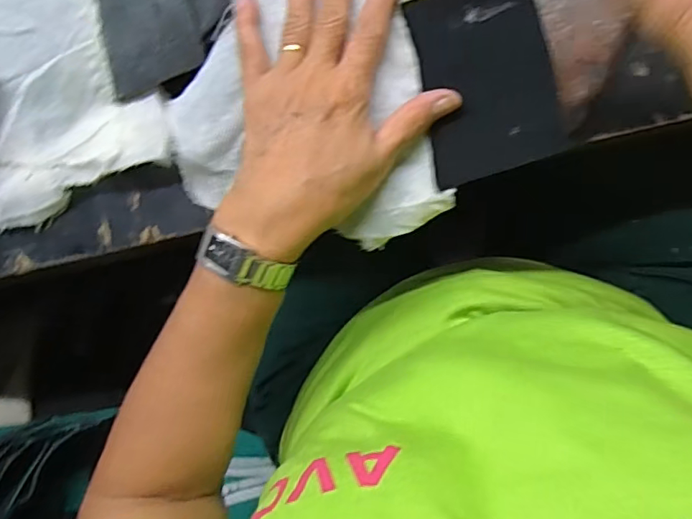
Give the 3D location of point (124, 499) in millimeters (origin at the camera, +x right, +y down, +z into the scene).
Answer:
(-134, 144, 315)

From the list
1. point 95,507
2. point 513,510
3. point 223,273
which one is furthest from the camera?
point 95,507

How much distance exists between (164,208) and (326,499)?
22.4 cm

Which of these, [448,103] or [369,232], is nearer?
[448,103]

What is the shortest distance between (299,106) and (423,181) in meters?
0.084

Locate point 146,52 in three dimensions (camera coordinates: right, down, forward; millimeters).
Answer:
(-126, -130, 319)

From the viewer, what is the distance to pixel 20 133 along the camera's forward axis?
0.344 metres

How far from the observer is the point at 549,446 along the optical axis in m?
0.224

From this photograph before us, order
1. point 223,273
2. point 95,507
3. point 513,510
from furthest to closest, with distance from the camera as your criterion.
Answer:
point 95,507, point 223,273, point 513,510

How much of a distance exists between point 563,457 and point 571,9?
0.238 meters

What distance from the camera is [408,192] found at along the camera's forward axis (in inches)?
12.30

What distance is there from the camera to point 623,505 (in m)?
0.190

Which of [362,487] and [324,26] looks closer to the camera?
[362,487]

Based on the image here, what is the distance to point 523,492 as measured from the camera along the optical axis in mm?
214

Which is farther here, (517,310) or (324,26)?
(517,310)

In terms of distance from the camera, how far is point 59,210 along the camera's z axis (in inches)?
14.13

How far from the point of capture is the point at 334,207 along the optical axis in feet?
0.960

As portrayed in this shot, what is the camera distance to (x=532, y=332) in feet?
1.011

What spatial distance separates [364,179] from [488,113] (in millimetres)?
81

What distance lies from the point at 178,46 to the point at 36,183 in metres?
0.139

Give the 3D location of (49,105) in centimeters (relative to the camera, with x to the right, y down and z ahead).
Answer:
(-19.9, -10.4, 33.7)

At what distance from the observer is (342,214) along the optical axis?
30.2 cm

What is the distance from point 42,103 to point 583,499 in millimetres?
375
